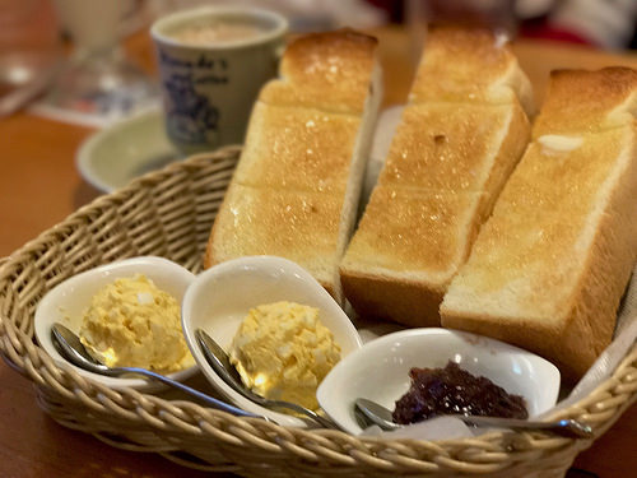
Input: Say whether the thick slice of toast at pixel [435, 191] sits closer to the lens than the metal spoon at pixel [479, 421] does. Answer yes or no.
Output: no
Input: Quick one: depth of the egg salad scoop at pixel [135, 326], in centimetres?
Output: 46.2 cm
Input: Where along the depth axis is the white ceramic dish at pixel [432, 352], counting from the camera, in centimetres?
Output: 46.5 cm
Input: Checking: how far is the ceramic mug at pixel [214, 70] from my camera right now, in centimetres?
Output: 63.9 cm
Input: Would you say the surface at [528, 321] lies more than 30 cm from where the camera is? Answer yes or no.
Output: yes
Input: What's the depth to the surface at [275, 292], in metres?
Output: 0.493 m
